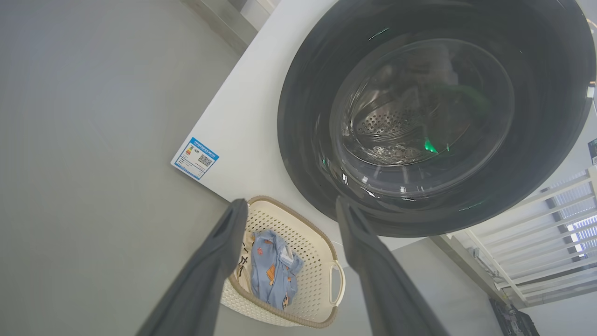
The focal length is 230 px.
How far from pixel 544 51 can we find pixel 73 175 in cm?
75.0

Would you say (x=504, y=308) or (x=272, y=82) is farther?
(x=504, y=308)

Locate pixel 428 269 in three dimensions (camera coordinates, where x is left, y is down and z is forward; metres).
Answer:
(-0.695, 0.569, 1.222)

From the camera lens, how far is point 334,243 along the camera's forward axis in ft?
2.076

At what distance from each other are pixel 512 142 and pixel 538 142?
3.5 centimetres

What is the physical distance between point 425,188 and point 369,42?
32.1 cm

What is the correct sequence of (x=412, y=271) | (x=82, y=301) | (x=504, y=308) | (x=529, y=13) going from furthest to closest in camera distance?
(x=504, y=308) > (x=412, y=271) > (x=82, y=301) > (x=529, y=13)

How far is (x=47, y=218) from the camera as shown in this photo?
342 millimetres

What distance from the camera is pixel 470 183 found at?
1.422 ft

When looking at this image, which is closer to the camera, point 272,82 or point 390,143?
point 272,82

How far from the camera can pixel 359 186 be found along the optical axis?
0.485m

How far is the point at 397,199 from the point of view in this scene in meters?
0.489

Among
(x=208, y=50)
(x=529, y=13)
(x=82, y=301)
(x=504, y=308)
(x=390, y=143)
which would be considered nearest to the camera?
(x=529, y=13)

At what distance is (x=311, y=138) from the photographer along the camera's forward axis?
40.7 cm

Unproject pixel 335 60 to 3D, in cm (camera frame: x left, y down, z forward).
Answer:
(-5.2, -14.5, 32.7)

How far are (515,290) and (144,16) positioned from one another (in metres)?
2.848

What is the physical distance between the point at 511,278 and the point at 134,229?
2.424 meters

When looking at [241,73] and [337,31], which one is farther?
[241,73]

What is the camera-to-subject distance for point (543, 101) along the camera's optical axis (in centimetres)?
32.2

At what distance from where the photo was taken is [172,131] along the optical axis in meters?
0.597

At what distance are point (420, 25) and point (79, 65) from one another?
0.702m

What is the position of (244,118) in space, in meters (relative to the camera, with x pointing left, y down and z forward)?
(0.098, -0.081, 0.423)

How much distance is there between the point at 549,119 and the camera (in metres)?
0.332
